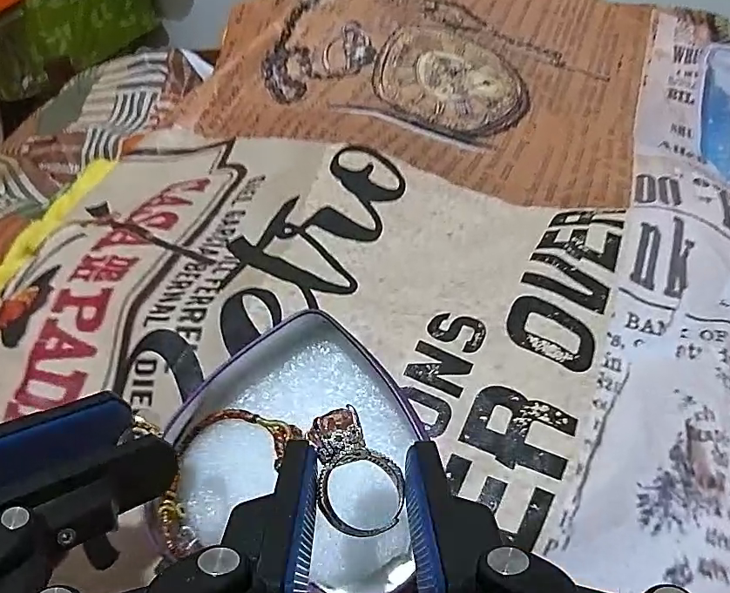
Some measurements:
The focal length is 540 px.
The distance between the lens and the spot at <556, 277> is 0.236 meters.
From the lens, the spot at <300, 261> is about 0.272 meters away.
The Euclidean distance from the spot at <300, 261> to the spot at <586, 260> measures 0.142 meters.
